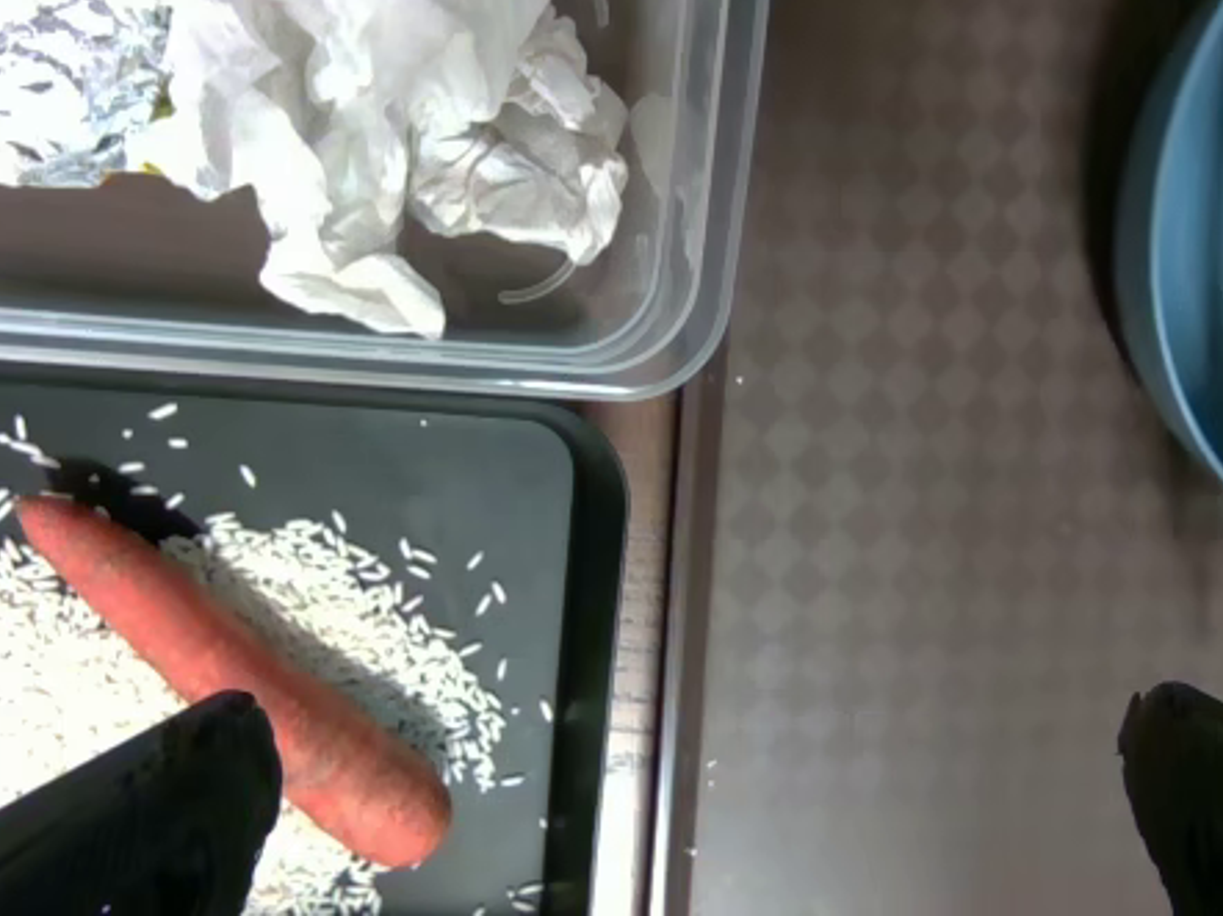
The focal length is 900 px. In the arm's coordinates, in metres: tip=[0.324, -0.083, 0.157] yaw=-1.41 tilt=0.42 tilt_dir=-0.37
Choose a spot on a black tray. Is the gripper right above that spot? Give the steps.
Black tray: pixel (474, 474)
Spot straight below the gripper: (560, 483)
Offset right in the image ≈ -0.023 m
Offset up in the image ≈ 0.003 m
Image right, in the arm's axes = (cos(yaw), sin(yaw)) = (cos(-1.41), sin(-1.41)) = (0.160, -0.987)
Image up, in the arm's axes = (-sin(yaw), cos(yaw)) = (0.987, 0.160)
Move = offset right × image right + offset up × image up = -0.023 × (0.160, -0.987) + 0.003 × (0.987, 0.160) = (-0.001, 0.023) m
New position = tip + move = (0.324, -0.083) + (-0.001, 0.023) = (0.323, -0.060) m
Distance to move = √((-0.001)² + 0.023²) = 0.023 m
Lined up (within 0.02 m)? 0.023 ≥ 0.02, so no
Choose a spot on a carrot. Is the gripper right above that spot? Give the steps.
Carrot: pixel (363, 781)
Spot straight below the gripper: (560, 483)
Offset right in the image ≈ -0.051 m
Offset up in the image ≈ -0.071 m
Image right, in the arm's axes = (cos(yaw), sin(yaw)) = (cos(-1.41), sin(-1.41)) = (0.160, -0.987)
Image up, in the arm's axes = (-sin(yaw), cos(yaw)) = (0.987, 0.160)
Move = offset right × image right + offset up × image up = -0.051 × (0.160, -0.987) + (-0.071) × (0.987, 0.160) = (-0.078, 0.039) m
New position = tip + move = (0.324, -0.083) + (-0.078, 0.039) = (0.246, -0.044) m
Distance to move = √((-0.078)² + 0.039²) = 0.087 m
Lined up (within 0.02 m)? 0.087 ≥ 0.02, so no
